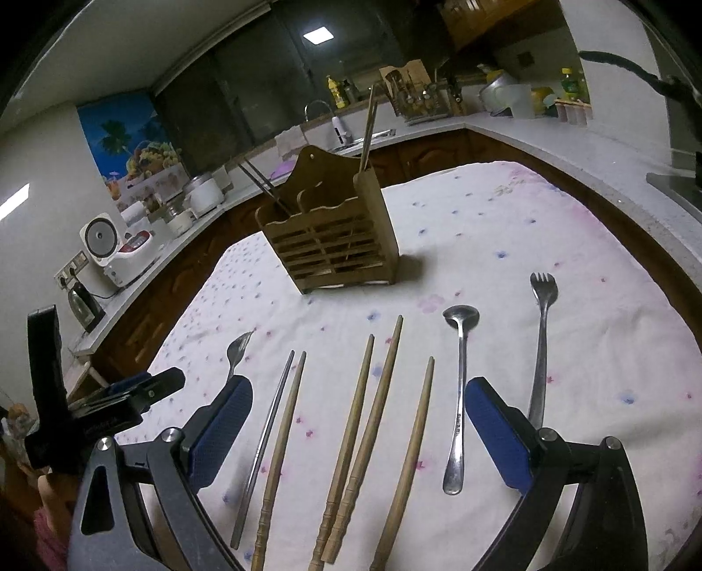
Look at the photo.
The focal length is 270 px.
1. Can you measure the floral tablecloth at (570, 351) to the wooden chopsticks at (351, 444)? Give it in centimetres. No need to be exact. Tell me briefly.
About 20 cm.
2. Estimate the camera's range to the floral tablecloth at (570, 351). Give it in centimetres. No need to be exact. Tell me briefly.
Close to 17 cm.
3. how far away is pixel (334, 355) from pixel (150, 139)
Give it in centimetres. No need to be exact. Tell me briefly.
Straight line: 252 cm.
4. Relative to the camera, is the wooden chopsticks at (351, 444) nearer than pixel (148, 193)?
yes
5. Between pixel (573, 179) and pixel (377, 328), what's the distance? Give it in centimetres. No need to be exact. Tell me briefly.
Straight line: 44 cm.
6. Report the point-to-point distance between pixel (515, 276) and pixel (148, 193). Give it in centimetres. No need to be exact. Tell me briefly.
232 cm
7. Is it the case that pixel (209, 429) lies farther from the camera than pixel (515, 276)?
no
